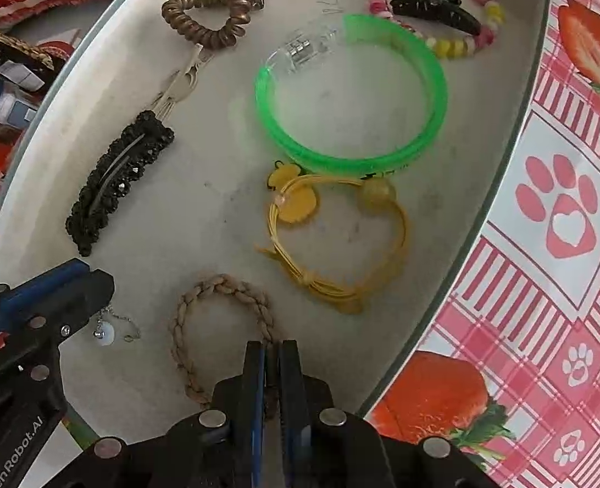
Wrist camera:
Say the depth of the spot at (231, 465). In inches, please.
2.5 inches

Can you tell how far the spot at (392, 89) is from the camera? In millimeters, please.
128 millimeters

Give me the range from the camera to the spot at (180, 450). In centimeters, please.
5.8 centimeters

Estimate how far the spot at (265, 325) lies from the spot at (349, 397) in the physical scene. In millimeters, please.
43 millimeters

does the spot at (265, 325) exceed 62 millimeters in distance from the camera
yes

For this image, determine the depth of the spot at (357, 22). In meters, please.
0.127 meters

